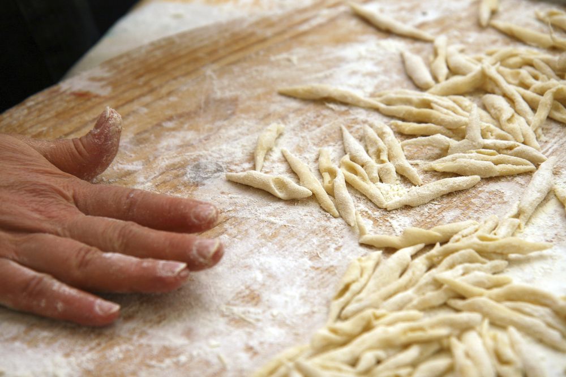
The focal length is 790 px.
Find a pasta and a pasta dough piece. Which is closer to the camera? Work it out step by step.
Pasta: at (433, 191), depth: about 40.2 cm
Pasta dough piece: at (488, 247), depth: about 36.1 cm
Depths: 36.1 < 40.2
Answer: pasta dough piece
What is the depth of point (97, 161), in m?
0.410
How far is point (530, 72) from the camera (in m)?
0.480
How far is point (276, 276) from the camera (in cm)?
36.8
